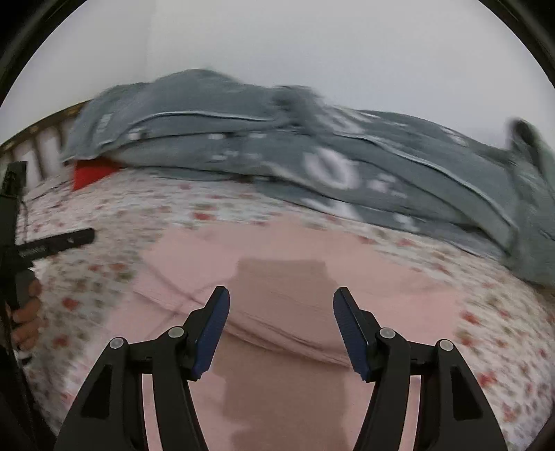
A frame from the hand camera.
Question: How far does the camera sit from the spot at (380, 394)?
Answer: 4.5 cm, roughly.

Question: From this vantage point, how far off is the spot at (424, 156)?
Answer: Depth: 31.3 cm.

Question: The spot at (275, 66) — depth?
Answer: It's roughly 55.8 cm from the lens.

